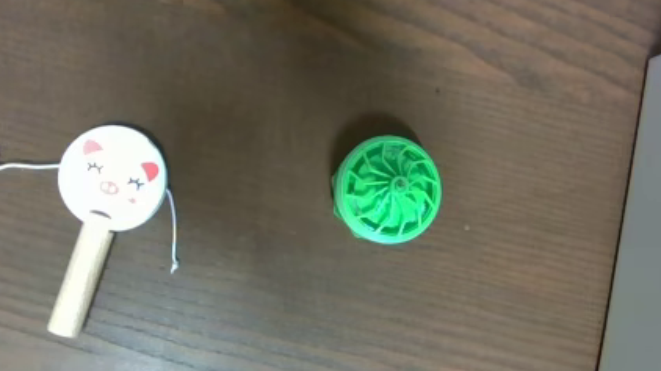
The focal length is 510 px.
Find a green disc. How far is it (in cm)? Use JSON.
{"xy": [386, 180], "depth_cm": 23.9}
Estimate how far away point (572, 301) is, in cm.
28.3
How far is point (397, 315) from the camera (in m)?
0.270
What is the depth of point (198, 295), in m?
0.256
